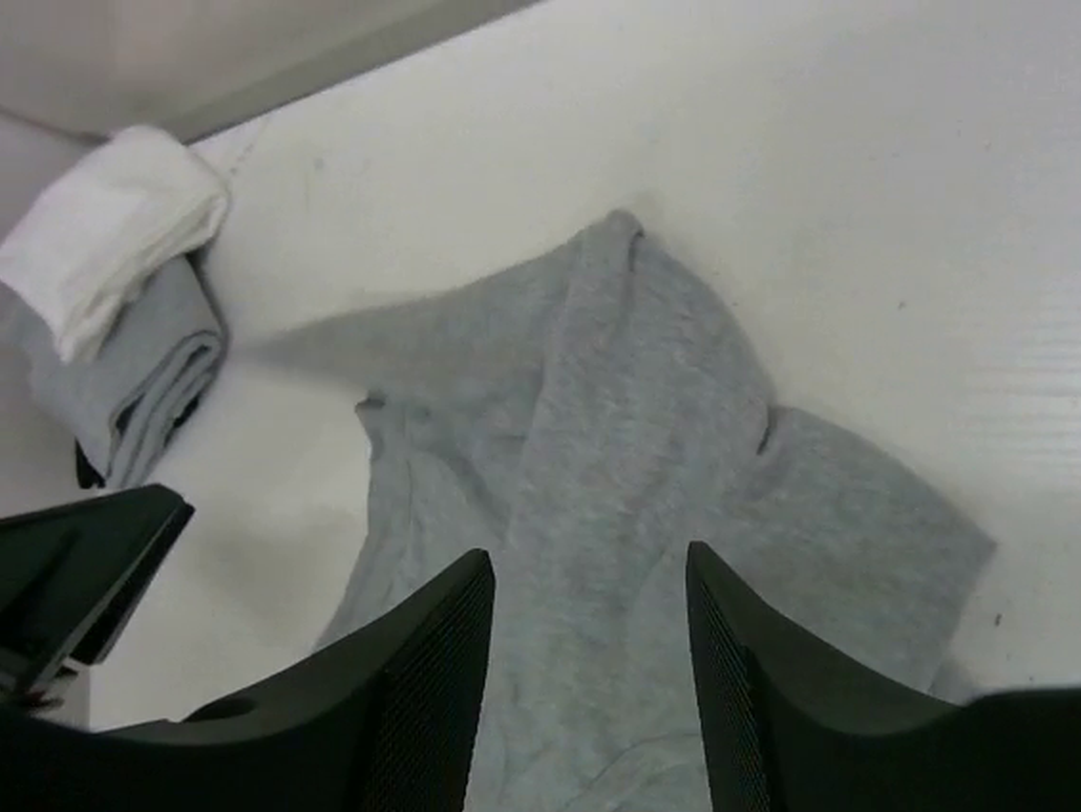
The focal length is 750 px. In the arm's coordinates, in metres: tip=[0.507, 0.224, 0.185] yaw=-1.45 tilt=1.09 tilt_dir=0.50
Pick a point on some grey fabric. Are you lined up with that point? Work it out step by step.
Grey fabric: pixel (568, 415)
Where the gripper would land if lowered vertically: (840, 549)
Gap right in the picture ≈ -0.121 m
Gap up in the picture ≈ 0.061 m
Picture right, in the arm's axes = (cos(yaw), sin(yaw)) = (cos(-1.45), sin(-1.45)) = (0.121, -0.993)
Picture up, in the arm's axes = (-sin(yaw), cos(yaw)) = (0.993, 0.121)
Move = gap right × picture right + gap up × picture up = -0.121 × (0.121, -0.993) + 0.061 × (0.993, 0.121) = (0.046, 0.128) m
New position = tip + move = (0.507, 0.224) + (0.046, 0.128) = (0.553, 0.352) m
Length of the move = √(0.046² + 0.128²) = 0.136 m
Lined up (within 0.02 m)? 0.136 ≥ 0.02, so no
